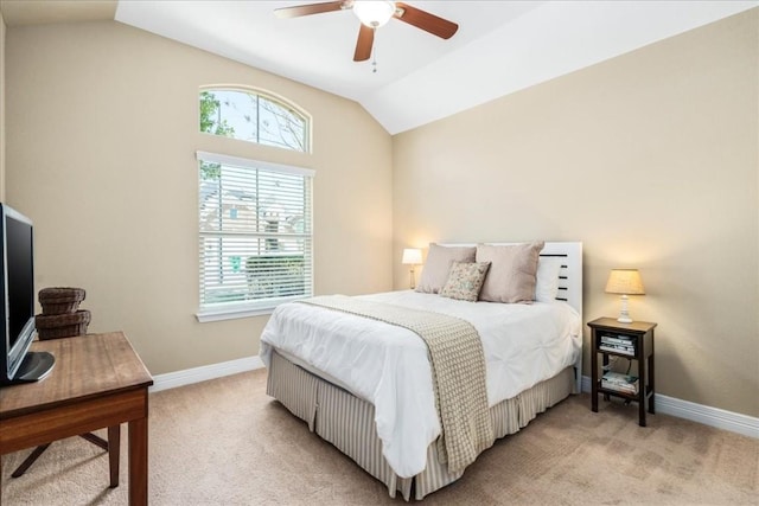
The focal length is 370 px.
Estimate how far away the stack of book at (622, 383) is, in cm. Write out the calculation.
Edges: (601, 379), (638, 386)
True size ≈ 28.4 cm
Apparent size = √((638 - 601)² + (386 - 379)²) = 38 px
Depth = focal length × true size / apparent size = 370 × 28.4 / 38 = 276.5 cm
